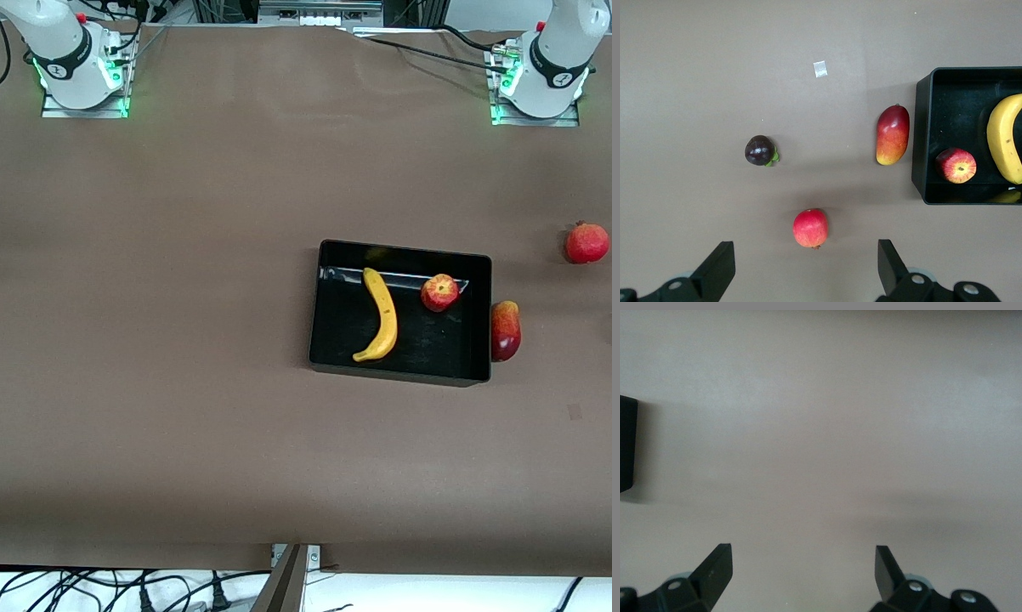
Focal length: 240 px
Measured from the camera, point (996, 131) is forty-eight centimetres away.
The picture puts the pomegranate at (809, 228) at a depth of fifty centimetres.
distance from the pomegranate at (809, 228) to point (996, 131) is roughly forty-two centimetres
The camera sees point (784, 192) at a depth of fifty-five centimetres.
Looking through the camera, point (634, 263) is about sixty-one centimetres away.
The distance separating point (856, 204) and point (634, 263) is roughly fifty-seven centimetres.
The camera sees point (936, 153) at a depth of fifty-two centimetres.
